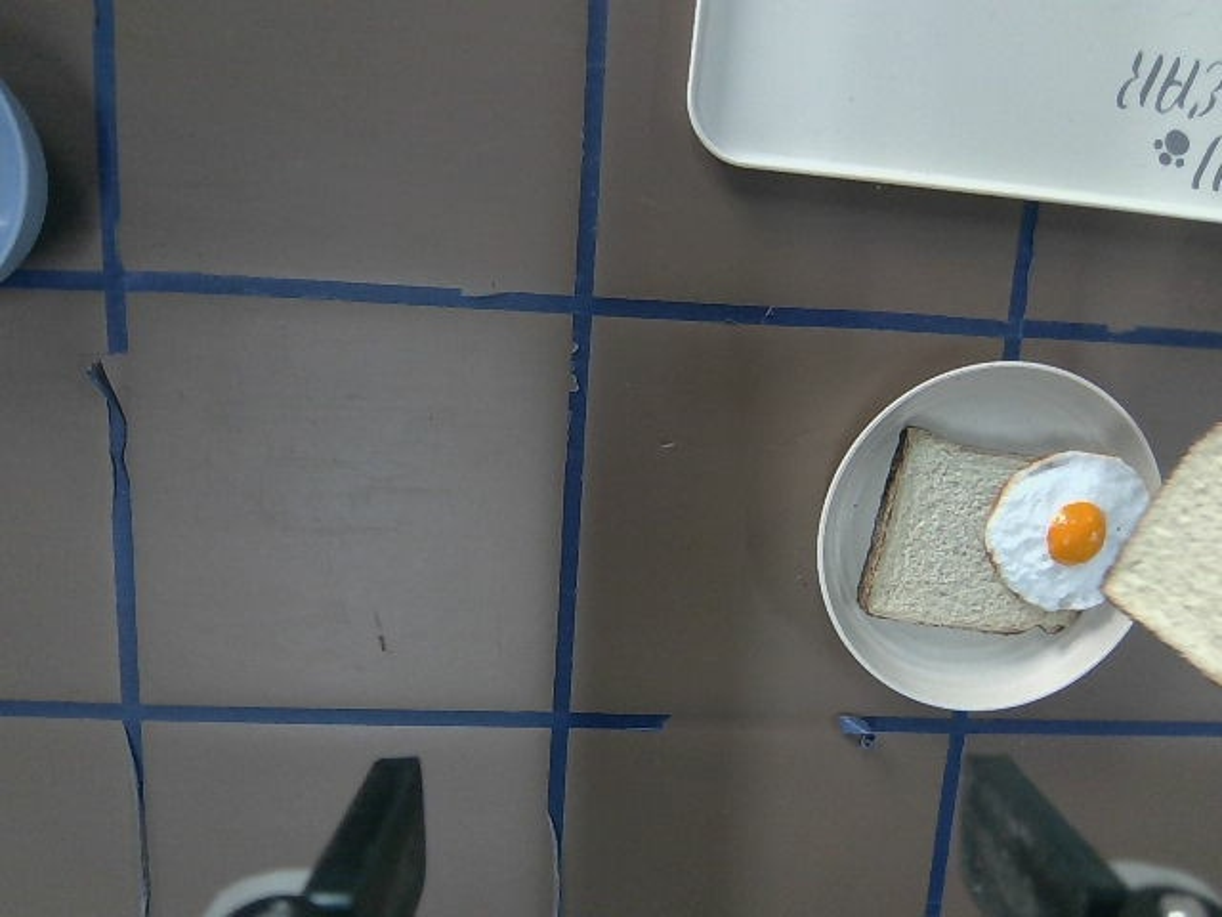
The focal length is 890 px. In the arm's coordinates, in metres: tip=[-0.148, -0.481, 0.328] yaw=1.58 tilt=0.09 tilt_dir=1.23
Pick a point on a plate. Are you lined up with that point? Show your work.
Plate: pixel (1033, 409)
Spot straight below the gripper: (593, 480)
Offset right in the image ~ 0.244 m
Offset up in the image ~ 0.034 m
Image right, in the arm's axes = (cos(yaw), sin(yaw)) = (cos(1.58), sin(1.58)) = (-0.009, 1.000)
Image up, in the arm's axes = (-sin(yaw), cos(yaw)) = (-1.000, -0.009)
Move = offset right * image right + offset up * image up = 0.244 * (-0.009, 1.000) + 0.034 * (-1.000, -0.009) = (-0.036, 0.244) m
Target = tip + move = (-0.148, -0.481) + (-0.036, 0.244) = (-0.184, -0.237) m
Length of the move = sqrt((-0.036)**2 + 0.244**2) = 0.247 m
Lined up (within 0.02 m)? 0.247 >= 0.02, so no
